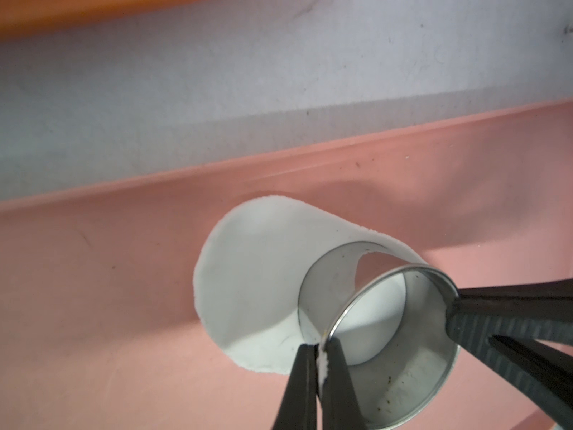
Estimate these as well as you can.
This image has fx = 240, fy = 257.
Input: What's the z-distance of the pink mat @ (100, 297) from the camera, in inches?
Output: 3.6 inches
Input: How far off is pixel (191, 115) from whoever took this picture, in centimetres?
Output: 8.7 centimetres
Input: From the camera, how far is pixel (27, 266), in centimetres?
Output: 8.4 centimetres
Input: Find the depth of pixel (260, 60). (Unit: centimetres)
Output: 8.9 centimetres
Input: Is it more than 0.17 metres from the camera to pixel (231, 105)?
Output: No
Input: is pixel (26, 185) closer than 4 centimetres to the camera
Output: No
